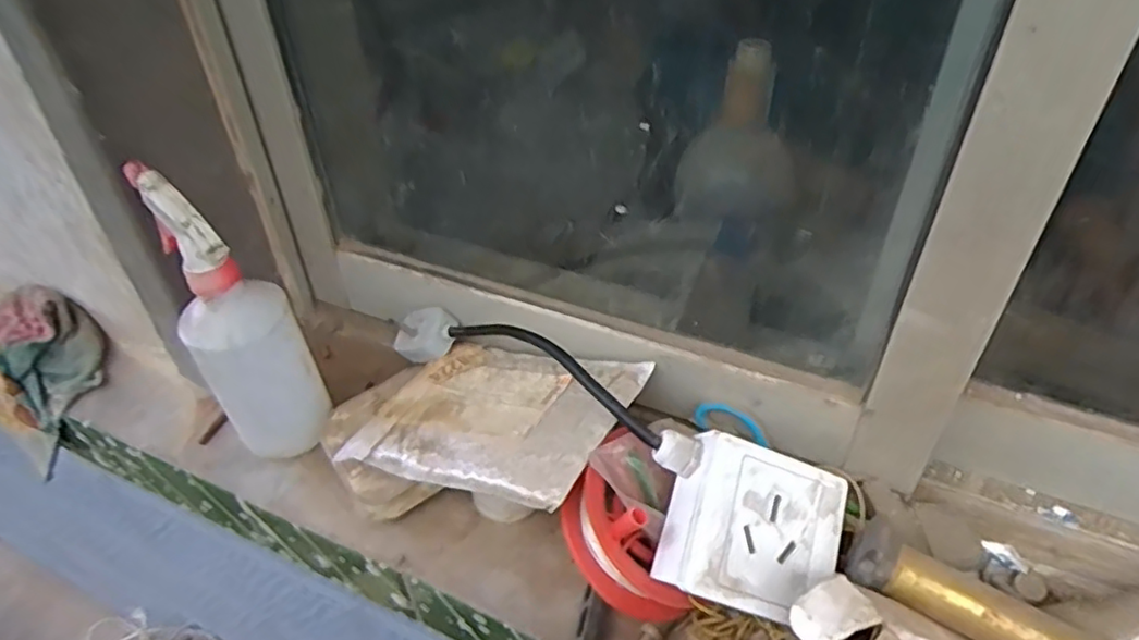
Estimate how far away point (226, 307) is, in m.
0.460
